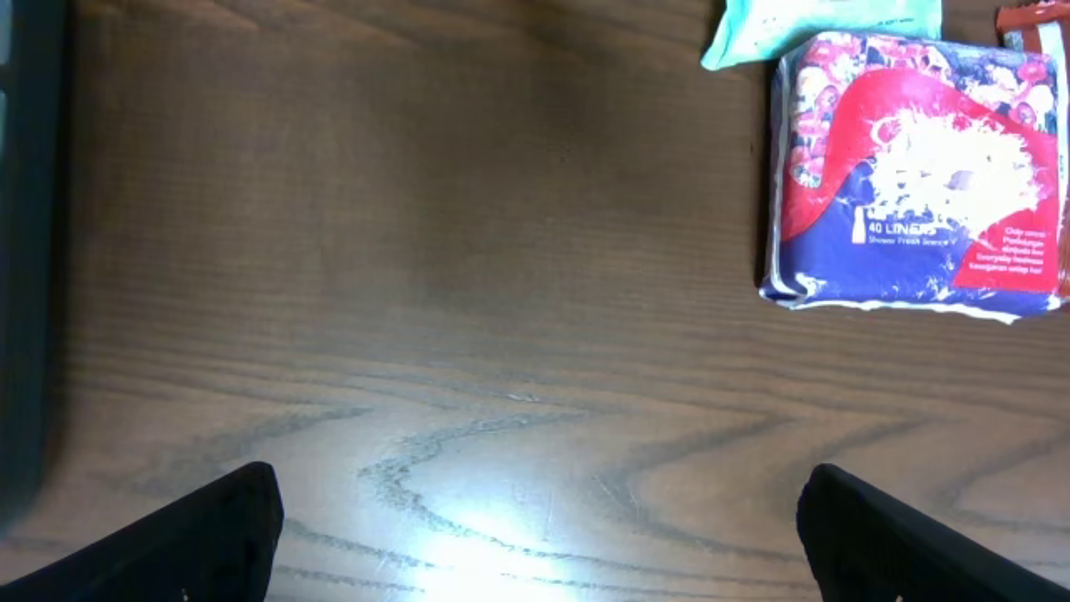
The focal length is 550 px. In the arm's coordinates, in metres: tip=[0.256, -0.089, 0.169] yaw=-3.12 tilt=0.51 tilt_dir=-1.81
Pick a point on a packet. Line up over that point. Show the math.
Packet: at (920, 124)
Spot straight below the gripper: (486, 381)
Error right in the image ≈ 0.186 m
Error up in the image ≈ 0.118 m
Image right, in the arm's axes = (cos(yaw), sin(yaw)) = (cos(-3.12), sin(-3.12)) = (-1.000, -0.022)
Image up, in the arm's axes = (-sin(yaw), cos(yaw)) = (0.022, -1.000)
Move = error right * image right + error up * image up = 0.186 * (-1.000, -0.022) + 0.118 * (0.022, -1.000) = (-0.183, -0.122) m
Target = tip + move = (0.256, -0.089) + (-0.183, -0.122) = (0.073, -0.211) m
Length of the move = sqrt((-0.183)^2 + (-0.122)^2) = 0.220 m
Lined up before moving (within 0.02 m)? 0.220 >= 0.02, so no
